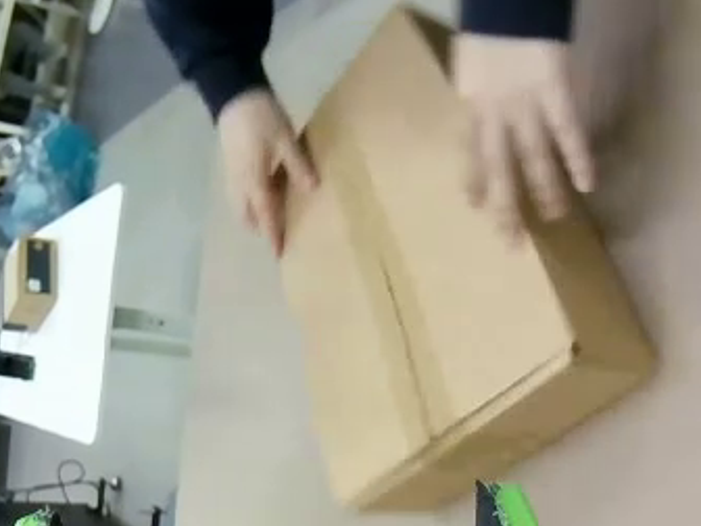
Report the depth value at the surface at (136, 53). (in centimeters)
about 410.5 centimeters
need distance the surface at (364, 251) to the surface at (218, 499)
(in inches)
about 19.1 inches
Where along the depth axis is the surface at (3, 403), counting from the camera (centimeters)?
about 230.6 centimeters
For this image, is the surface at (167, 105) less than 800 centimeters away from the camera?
yes
